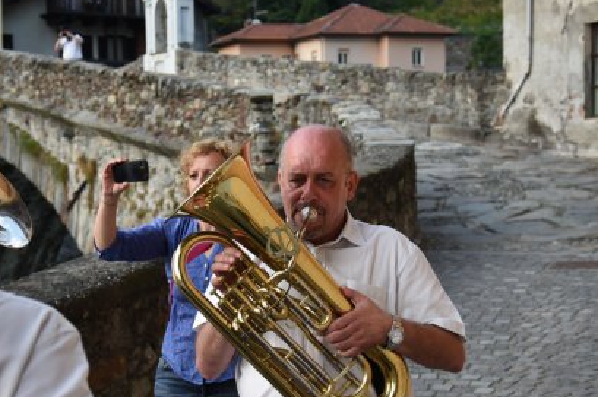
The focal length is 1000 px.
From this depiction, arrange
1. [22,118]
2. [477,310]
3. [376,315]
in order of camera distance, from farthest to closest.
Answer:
[22,118]
[477,310]
[376,315]

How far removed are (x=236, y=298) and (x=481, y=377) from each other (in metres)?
3.94

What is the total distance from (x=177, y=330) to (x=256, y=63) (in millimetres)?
20614

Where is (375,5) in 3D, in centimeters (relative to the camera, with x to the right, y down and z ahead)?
(377, -964, 5061)

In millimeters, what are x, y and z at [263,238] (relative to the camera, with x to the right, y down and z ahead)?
(-91, 105, 2600)

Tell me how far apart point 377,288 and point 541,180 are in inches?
497

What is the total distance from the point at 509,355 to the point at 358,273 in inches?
163

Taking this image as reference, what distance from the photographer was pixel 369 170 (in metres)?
9.12

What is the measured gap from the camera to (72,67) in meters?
15.7

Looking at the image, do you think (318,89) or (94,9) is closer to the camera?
(318,89)

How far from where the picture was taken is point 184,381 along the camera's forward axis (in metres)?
3.50

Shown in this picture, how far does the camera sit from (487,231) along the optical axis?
37.8 ft

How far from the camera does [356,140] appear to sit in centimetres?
1200

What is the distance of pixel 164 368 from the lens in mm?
3582

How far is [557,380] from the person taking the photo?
19.9ft

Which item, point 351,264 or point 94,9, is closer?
point 351,264

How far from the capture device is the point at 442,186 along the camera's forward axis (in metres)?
14.5

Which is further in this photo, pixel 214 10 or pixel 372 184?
pixel 214 10

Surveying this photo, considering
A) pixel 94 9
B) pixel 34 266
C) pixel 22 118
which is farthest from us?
pixel 94 9

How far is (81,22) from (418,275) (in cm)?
3915

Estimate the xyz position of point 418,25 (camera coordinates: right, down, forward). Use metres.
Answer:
(4.21, -6.10, 35.87)

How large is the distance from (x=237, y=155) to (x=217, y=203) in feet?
0.53

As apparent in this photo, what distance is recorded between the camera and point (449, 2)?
164 ft
